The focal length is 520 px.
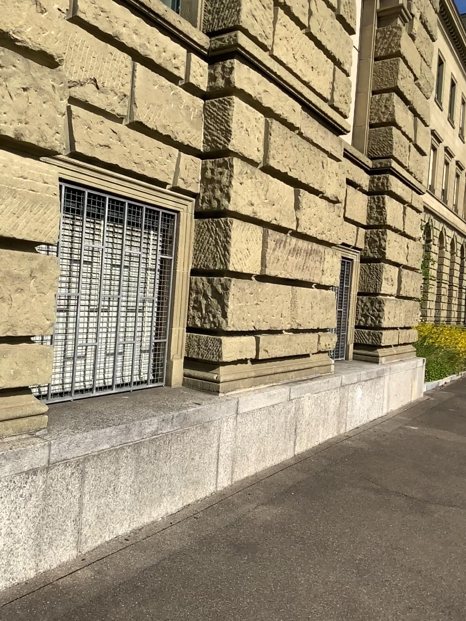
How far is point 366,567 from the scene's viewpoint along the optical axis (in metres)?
3.15

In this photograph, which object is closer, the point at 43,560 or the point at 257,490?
the point at 43,560

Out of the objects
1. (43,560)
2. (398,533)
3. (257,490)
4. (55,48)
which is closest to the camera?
(43,560)

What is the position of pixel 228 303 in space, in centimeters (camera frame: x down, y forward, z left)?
(0, 450, 3)

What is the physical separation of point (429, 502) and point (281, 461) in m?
1.32

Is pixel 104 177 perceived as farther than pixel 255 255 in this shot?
No

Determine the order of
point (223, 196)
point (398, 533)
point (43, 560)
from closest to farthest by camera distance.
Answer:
point (43, 560)
point (398, 533)
point (223, 196)

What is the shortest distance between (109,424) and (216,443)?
3.89 feet

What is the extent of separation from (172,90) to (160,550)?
3376mm

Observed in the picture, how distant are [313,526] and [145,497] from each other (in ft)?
3.91

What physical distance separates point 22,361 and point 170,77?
2.59m

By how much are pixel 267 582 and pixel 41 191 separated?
249 centimetres

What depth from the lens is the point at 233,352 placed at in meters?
4.56

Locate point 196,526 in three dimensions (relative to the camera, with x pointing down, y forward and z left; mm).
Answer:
(1496, 3473, 238)

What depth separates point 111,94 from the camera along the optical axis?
363cm

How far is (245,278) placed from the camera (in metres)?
4.62

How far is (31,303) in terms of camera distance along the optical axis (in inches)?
109

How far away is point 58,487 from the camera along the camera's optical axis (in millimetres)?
2855

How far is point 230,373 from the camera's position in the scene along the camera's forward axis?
15.0 ft

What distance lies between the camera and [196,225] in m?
4.45

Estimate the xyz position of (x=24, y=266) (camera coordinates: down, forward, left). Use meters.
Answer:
(-0.19, 2.71, 1.09)

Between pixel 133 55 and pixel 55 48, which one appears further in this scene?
pixel 133 55

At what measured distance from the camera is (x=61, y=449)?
2863 millimetres
